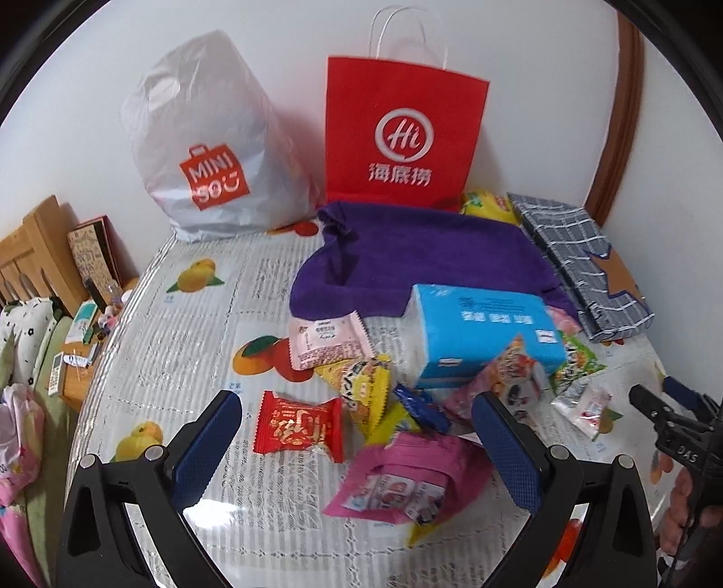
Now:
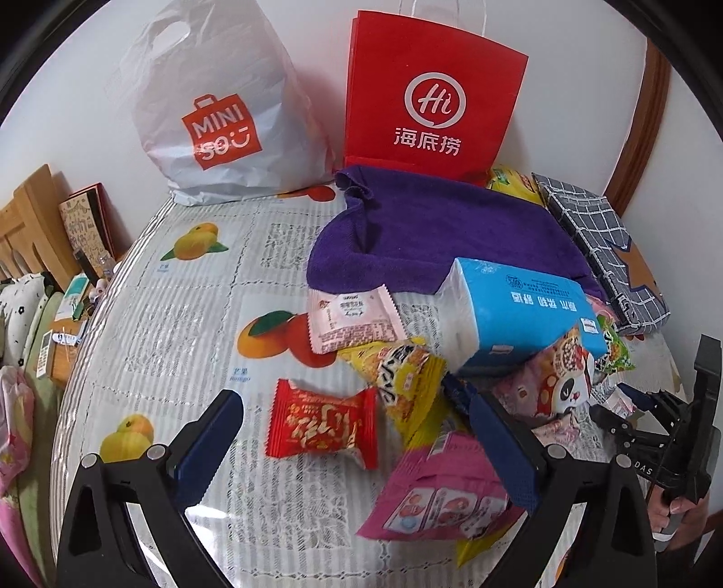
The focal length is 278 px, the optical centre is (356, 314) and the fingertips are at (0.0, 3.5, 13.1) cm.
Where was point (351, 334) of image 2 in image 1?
[324, 354]
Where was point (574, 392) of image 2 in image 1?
[521, 397]
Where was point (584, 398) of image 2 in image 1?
[535, 402]
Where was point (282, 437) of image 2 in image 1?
[266, 436]
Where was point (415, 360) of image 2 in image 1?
[367, 372]
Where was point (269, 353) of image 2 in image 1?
[259, 370]
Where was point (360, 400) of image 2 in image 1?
[330, 406]
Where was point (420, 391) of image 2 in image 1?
[373, 398]
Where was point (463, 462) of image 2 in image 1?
[408, 454]
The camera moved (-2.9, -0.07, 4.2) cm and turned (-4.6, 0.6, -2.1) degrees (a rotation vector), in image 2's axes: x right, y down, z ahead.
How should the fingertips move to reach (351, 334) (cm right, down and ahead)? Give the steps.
Match in image 1: (324, 354)
Lens distortion: small
Without the rotation = (324, 354) rotated by (4.6, -0.6, 2.1) degrees = (320, 330)
Shift in x = 320 - 351 = -31 px
Pixels from centre = 320 - 356 = -36 px
Depth = (focal length · move right - pixels from centre · move ahead) / shift = (278 · (-2.9) - (-36) · 4.2) / (-31) = (-806.2 - (-151.2)) / (-31) = -655 / (-31) = 21.1 cm
Right of the camera = (x - centre x) · depth / focal length = (351 - 356) · 21.1 / 278 = -0.4 cm
Down from the camera = (y - centre y) · depth / focal length = (334 - 314) · 21.1 / 278 = 1.5 cm
From the fingertips = (right, down, depth) - fingertips = (-0.4, 1.5, 21.1) - (0.0, 3.5, 13.1) = (-0.4, -2.0, 8.0) cm
Between the fingers? no
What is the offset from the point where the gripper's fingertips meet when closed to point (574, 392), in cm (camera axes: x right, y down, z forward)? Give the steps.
Match in image 1: (521, 397)
Lens distortion: too large to triangulate
Depth ≈ 14.4 cm
Right of the camera ≈ 15.2 cm
Down from the camera ≈ 5.5 cm
From the fingertips = (right, down, depth) - fingertips = (15.2, 5.5, 14.4) - (0.0, 3.5, 13.1) = (15.2, 2.0, 1.3) cm
Between the fingers? no
